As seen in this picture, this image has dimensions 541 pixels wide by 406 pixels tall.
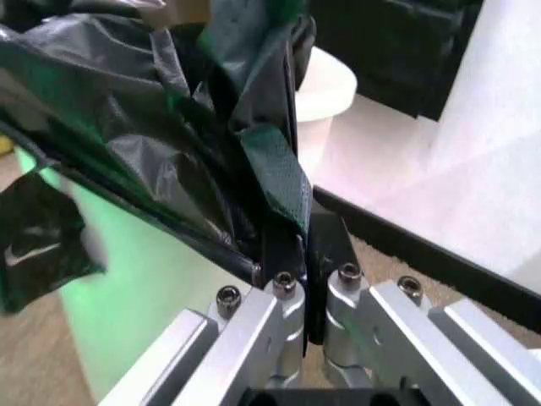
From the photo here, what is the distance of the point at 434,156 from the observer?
0.457 meters

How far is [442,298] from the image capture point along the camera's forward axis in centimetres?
49.0

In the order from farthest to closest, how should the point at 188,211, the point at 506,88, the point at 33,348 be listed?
the point at 506,88
the point at 33,348
the point at 188,211

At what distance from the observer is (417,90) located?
0.395 metres

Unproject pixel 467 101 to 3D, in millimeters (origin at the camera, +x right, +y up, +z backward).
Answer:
(305, 122, -415)

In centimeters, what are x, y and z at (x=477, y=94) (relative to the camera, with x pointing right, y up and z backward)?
(31.4, 12.8, -40.7)

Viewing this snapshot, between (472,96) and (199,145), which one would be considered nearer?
(199,145)

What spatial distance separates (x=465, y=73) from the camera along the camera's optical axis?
0.404m

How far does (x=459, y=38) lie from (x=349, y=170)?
0.222 meters

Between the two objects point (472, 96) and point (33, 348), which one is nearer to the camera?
point (33, 348)

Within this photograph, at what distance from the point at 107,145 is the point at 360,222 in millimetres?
504

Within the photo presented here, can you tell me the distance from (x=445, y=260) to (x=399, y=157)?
0.173 m

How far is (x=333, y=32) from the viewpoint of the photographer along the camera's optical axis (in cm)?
40.8

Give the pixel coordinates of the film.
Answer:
(194,144)

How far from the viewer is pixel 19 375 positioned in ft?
0.930

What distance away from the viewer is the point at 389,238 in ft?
1.760

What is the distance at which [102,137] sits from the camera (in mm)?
117

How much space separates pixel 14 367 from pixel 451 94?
625mm
